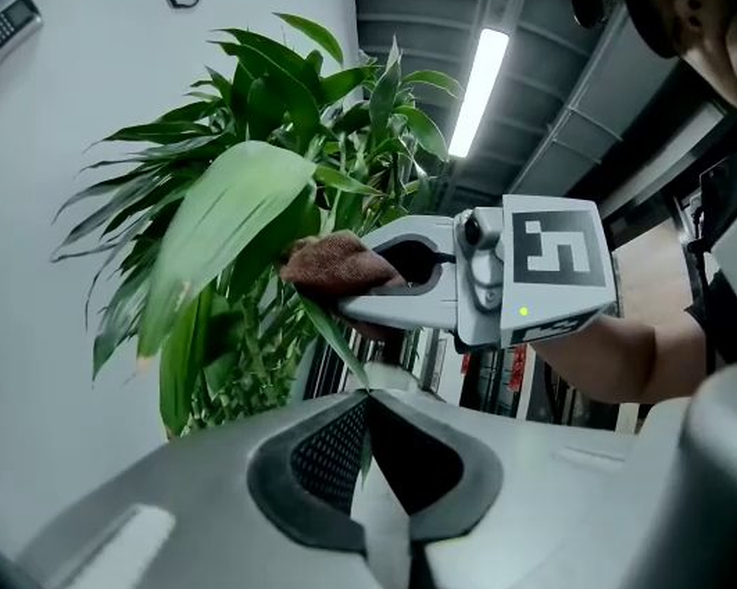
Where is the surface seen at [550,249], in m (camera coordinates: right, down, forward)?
(0.102, -0.025, 0.094)

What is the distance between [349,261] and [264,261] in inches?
2.34

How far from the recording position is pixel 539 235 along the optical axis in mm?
100

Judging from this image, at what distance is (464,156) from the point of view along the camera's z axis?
1779 mm

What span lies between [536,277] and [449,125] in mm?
2462

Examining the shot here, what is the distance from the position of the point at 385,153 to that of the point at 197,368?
0.343 metres

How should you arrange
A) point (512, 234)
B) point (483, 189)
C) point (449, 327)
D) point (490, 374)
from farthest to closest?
point (490, 374)
point (483, 189)
point (449, 327)
point (512, 234)

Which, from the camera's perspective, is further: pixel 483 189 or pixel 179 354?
pixel 483 189

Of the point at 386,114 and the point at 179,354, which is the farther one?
the point at 386,114

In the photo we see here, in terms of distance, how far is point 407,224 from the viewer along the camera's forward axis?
17.2 cm

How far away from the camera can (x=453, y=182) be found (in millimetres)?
2400

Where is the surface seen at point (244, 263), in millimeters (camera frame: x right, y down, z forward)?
(-87, -22, 134)

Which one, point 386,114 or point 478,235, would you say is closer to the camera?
point 478,235

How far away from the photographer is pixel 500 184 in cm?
221.7

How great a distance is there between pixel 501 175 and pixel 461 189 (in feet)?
1.855

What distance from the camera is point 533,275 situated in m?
0.095

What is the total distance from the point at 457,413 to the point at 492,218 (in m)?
0.117

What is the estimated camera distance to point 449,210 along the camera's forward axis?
300.6 cm

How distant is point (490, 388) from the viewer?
10.920ft

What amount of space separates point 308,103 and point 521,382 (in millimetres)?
3439

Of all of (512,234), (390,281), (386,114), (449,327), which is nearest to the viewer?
(512,234)

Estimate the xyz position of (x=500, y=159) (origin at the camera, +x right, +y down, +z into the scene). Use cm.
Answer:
(149.2, -152.3, 187.7)

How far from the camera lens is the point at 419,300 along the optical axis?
14.8cm
